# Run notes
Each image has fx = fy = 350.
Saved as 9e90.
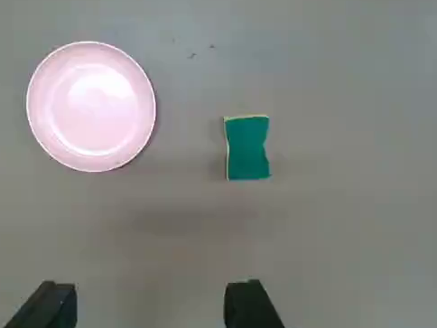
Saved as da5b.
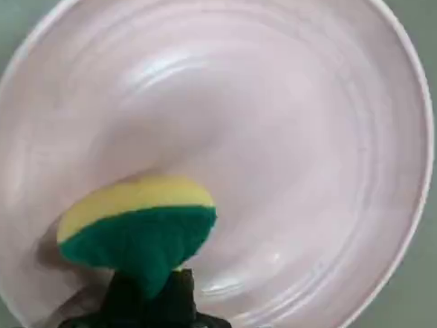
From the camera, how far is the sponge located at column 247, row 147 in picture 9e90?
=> about 22.2 inches
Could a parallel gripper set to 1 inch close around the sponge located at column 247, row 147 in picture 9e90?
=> no
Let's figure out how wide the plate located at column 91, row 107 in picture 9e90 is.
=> about 7.9 inches
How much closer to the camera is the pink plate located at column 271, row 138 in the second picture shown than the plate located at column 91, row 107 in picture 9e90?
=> 15.4 inches
